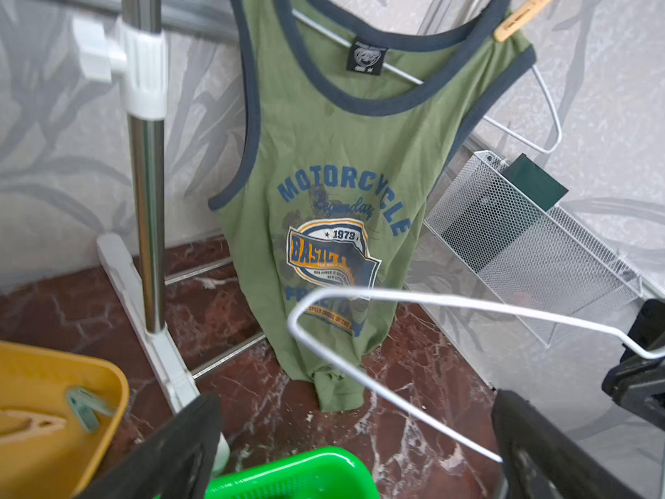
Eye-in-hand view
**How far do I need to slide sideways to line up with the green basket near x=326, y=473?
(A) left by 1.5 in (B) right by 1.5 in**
(A) left by 1.5 in

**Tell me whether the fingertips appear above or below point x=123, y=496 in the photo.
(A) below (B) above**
(B) above

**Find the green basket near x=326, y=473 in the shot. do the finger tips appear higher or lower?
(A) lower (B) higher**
(B) higher

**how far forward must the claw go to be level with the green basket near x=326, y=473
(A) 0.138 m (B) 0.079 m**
(A) 0.138 m

